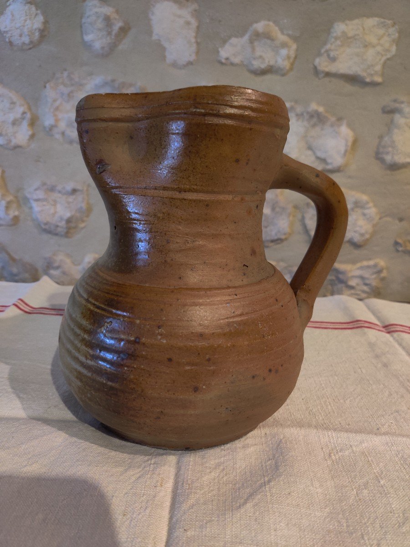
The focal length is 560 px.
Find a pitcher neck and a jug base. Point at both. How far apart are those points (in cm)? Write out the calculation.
Pitcher neck: at (186, 239), depth ≈ 34.4 cm
Jug base: at (179, 445), depth ≈ 35.9 cm
Difference across the image ≈ 13.1 cm
Depth difference = 35.9 - 34.4 = 1.5 cm
Distance = √(difference across the image² + depth difference²) = √(13.1² + 1.5²) = 13.2 cm
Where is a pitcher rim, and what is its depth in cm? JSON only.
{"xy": [186, 105], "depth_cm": 32.3}
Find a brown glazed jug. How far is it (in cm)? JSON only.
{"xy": [191, 265], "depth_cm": 34.4}
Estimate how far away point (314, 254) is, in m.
0.430
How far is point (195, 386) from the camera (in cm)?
32.9
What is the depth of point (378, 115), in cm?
61.4
